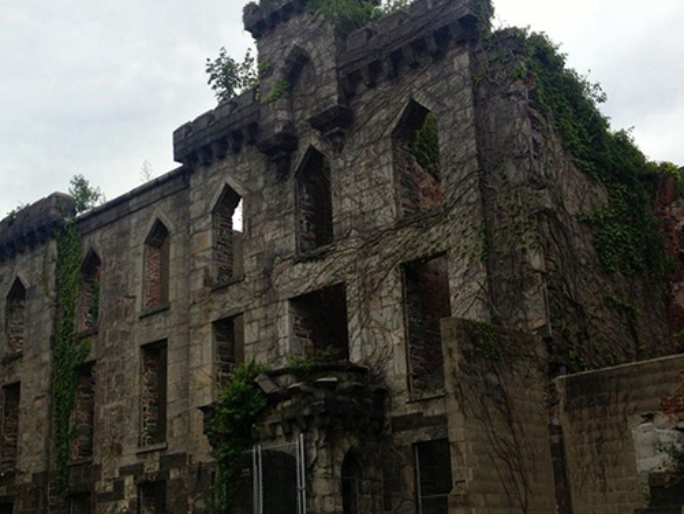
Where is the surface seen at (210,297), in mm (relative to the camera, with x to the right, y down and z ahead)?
(-3077, 945, 23286)

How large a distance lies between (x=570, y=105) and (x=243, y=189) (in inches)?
301

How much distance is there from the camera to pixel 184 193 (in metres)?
25.3

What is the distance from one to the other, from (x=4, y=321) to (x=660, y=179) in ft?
63.1

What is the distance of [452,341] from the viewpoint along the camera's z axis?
15.1m

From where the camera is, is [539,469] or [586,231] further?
[586,231]

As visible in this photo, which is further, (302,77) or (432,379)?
(302,77)

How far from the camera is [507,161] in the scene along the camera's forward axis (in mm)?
18865

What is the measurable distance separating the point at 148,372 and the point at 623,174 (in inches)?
488

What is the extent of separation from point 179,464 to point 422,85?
1014 centimetres

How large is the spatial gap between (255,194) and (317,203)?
57.6 inches

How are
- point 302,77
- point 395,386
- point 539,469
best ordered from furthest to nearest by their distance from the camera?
point 302,77 > point 395,386 > point 539,469

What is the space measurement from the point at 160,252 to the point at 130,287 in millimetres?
1236

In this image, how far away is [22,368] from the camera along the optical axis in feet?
93.6

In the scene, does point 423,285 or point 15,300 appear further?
point 15,300

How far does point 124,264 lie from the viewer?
86.2 feet

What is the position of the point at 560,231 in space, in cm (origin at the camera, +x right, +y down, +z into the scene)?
(414, -48, 1887)

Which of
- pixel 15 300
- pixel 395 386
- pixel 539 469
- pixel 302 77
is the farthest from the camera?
pixel 15 300

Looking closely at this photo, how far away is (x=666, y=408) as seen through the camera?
50.1 ft

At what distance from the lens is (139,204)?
26356 mm

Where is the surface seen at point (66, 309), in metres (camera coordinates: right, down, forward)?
(-7.71, 1.47, 27.69)

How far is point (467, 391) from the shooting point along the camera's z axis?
15.0 metres

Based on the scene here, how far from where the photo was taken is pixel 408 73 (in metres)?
20.5
